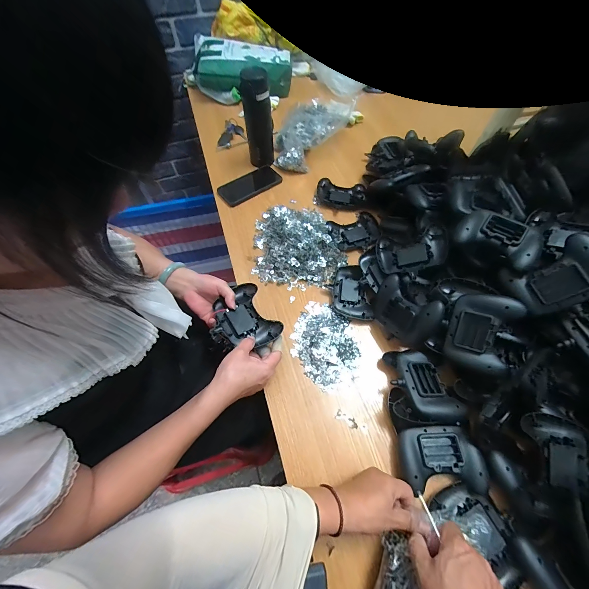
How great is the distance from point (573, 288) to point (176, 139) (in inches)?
65.29

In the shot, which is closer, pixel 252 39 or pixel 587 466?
pixel 587 466

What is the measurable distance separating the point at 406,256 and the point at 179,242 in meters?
1.40

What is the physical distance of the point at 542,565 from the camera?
347 mm

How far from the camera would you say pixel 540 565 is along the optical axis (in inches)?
13.69

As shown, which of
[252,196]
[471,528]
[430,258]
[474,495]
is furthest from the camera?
[252,196]

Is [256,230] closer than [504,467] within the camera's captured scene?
No

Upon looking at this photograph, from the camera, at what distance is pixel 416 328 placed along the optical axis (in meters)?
0.46

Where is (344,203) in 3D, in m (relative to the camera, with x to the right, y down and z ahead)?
(0.127, -0.234, 0.708)

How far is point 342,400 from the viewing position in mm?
478

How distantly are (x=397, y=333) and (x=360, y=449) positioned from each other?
7.94 inches

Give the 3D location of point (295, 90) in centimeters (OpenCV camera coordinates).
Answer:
(0.5, -77.5, 104.4)

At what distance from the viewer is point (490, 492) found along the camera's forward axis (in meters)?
0.41

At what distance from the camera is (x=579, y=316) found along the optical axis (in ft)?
1.32

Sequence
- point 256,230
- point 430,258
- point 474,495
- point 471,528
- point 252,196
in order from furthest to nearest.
point 252,196
point 256,230
point 430,258
point 474,495
point 471,528

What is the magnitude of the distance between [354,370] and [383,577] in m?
0.26

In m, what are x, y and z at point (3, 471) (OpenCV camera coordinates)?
(-0.230, 0.140, 0.218)

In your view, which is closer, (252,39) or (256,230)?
(256,230)

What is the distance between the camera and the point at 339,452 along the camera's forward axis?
0.44 m

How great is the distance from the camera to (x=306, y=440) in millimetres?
449

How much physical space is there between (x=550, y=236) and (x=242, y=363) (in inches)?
21.06

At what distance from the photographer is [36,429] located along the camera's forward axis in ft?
0.85

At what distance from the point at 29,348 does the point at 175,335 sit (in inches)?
6.96
